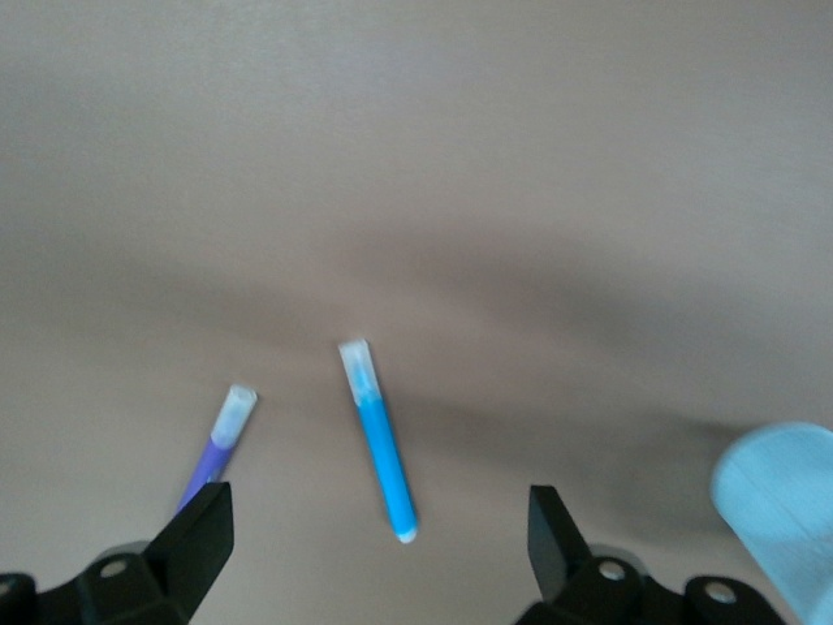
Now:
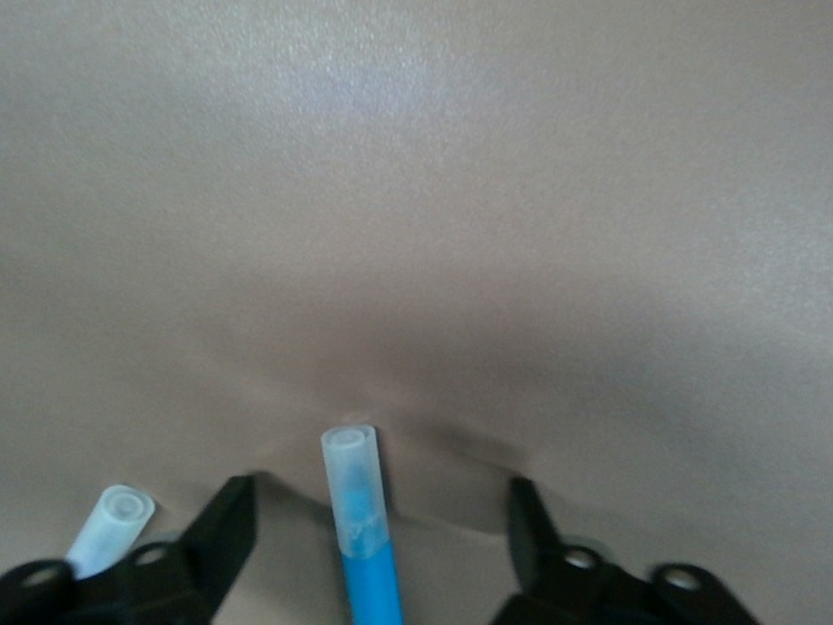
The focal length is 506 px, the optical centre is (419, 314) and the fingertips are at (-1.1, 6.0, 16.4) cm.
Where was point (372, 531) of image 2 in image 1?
[370, 392]
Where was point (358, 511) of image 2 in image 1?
[362, 383]
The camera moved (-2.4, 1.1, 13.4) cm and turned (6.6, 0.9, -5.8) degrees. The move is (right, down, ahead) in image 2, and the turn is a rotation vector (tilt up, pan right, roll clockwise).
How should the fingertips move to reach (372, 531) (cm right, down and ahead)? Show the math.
In image 1: (370, 392)
Lens distortion: small
Corrected for the turn = (370, 392) rotated by (-6.6, -0.9, 5.8) degrees = (350, 447)
Parallax in y = 447 − 531 = -84 px
Pixels from centre = 447 − 314 = 133 px
Depth = (focal length × move down − pixels from centre × move ahead) / parallax = (506 × 1.1 − 133 × 13.4) / (-84) = (556.6 − 1782.2) / (-84) = -1225.6 / (-84) = 14.6 cm
Right of the camera = (x − centre x) × depth / focal length = (372 − 419) × 14.6 / 506 = -1.4 cm
Down from the camera = (y − centre y) × depth / focal length = (531 − 314) × 14.6 / 506 = 6.3 cm
Offset = (right, down, depth) − fingertips = (-1.4, 6.3, 14.6) − (-1.1, 6.0, 16.4) = (-0.3, 0.3, -1.8) cm
Between the fingers? yes
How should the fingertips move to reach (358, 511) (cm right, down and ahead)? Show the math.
In image 1: (362, 383)
Lens distortion: small
Corrected for the turn = (362, 383) rotated by (-6.6, -0.9, 5.8) degrees = (343, 437)
Parallax in y = 437 − 511 = -74 px
Pixels from centre = 437 − 314 = 123 px
Depth = (focal length × move down − pixels from centre × move ahead) / parallax = (506 × 1.1 − 123 × 13.4) / (-74) = (556.6 − 1648.2) / (-74) = -1091.6 / (-74) = 14.8 cm
Right of the camera = (x − centre x) × depth / focal length = (358 − 419) × 14.8 / 506 = -1.8 cm
Down from the camera = (y − centre y) × depth / focal length = (511 − 314) × 14.8 / 506 = 5.8 cm
Offset = (right, down, depth) − fingertips = (-1.8, 5.8, 14.8) − (-1.1, 6.0, 16.4) = (-0.7, -0.2, -1.6) cm
Between the fingers? yes
